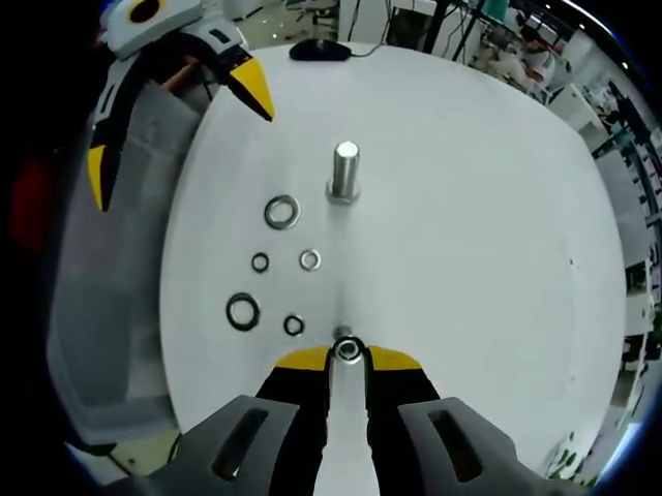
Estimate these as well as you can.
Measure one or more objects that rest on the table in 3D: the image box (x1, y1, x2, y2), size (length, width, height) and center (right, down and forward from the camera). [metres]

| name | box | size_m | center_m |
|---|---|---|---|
| silver metal bolt | [327, 141, 360, 205] | [0.029, 0.021, 0.066] | [0.011, -0.058, 0.178] |

